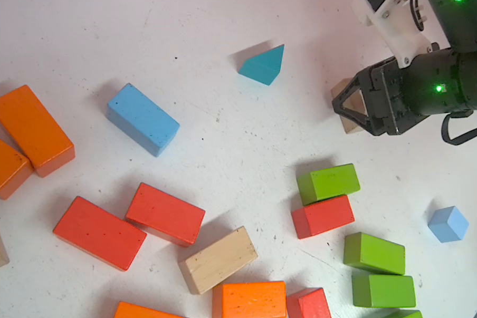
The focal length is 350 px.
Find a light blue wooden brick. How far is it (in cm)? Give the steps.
Location: (139, 117)
Edge pixels: (114, 97), (169, 142)
Size in the image = √((169 - 114)² + (142 - 97)²) = 71 px
True size ≈ 6.0 cm
Distance = focal length × true size / size in the image = 350 × 6.0 / 71 = 29.6 cm
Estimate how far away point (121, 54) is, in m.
0.350
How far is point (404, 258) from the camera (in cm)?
38.5
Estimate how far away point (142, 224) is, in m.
0.287
